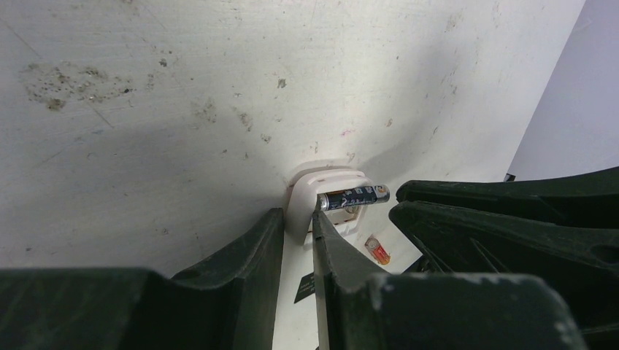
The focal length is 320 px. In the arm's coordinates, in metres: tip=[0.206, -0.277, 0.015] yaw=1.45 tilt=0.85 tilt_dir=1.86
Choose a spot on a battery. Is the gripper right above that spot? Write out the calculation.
Battery: pixel (368, 195)
Spot straight below the gripper: (296, 214)
Offset right in the image ≈ 0.039 m
Offset up in the image ≈ -0.002 m
Image right, in the arm's axes = (cos(yaw), sin(yaw)) = (cos(1.45), sin(1.45)) = (0.121, 0.993)
Image up, in the arm's axes = (-sin(yaw), cos(yaw)) = (-0.993, 0.121)
Move = offset right × image right + offset up × image up = 0.039 × (0.121, 0.993) + (-0.002) × (-0.993, 0.121) = (0.007, 0.038) m
New position = tip + move = (0.206, -0.277) + (0.007, 0.038) = (0.213, -0.239) m
Distance to move = √(0.007² + 0.038²) = 0.039 m
Lined up (within 0.02 m)? 0.039 ≥ 0.02, so no
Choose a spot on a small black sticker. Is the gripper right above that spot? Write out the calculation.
Small black sticker: pixel (306, 291)
Spot straight below the gripper: (296, 214)
Offset right in the image ≈ 0.015 m
Offset up in the image ≈ -0.079 m
Image right, in the arm's axes = (cos(yaw), sin(yaw)) = (cos(1.45), sin(1.45)) = (0.121, 0.993)
Image up, in the arm's axes = (-sin(yaw), cos(yaw)) = (-0.993, 0.121)
Move = offset right × image right + offset up × image up = 0.015 × (0.121, 0.993) + (-0.079) × (-0.993, 0.121) = (0.080, 0.005) m
New position = tip + move = (0.206, -0.277) + (0.080, 0.005) = (0.286, -0.272) m
Distance to move = √(0.080² + 0.005²) = 0.080 m
Lined up (within 0.02 m)? 0.080 ≥ 0.02, so no
